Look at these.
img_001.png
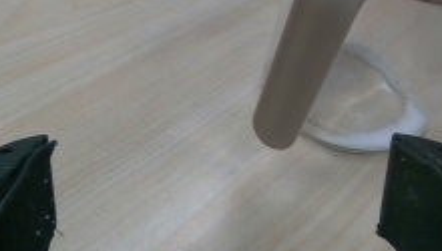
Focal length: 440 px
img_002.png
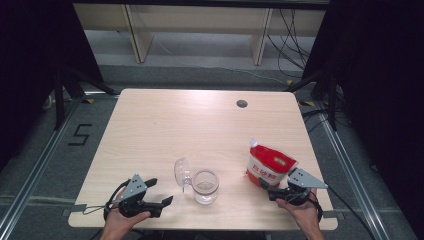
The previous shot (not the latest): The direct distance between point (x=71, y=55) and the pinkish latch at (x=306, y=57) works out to 5 inches.
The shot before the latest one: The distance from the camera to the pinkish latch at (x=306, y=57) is 5 inches.
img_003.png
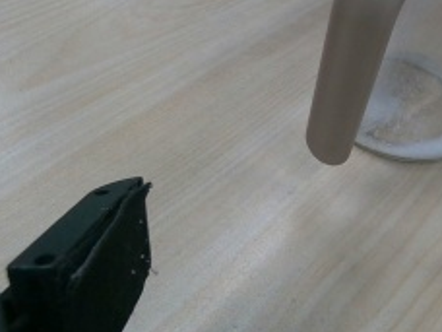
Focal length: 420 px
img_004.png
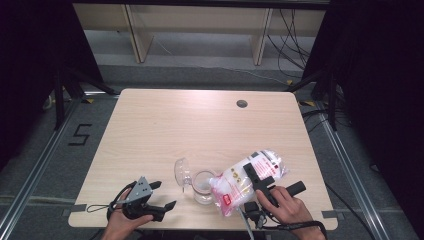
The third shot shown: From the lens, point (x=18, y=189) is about 7 inches away.
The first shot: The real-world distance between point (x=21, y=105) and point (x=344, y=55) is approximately 5 inches.
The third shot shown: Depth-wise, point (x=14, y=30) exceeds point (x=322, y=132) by 4 inches.
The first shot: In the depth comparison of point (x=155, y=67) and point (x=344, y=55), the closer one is point (x=344, y=55).
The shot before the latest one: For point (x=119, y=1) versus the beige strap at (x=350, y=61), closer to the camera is the beige strap at (x=350, y=61).
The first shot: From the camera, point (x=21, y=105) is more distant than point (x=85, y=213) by 1 inch.
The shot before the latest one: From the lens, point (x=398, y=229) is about 6 inches away.
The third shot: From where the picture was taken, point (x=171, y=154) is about 7 inches away.
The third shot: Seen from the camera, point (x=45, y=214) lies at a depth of 6 inches.
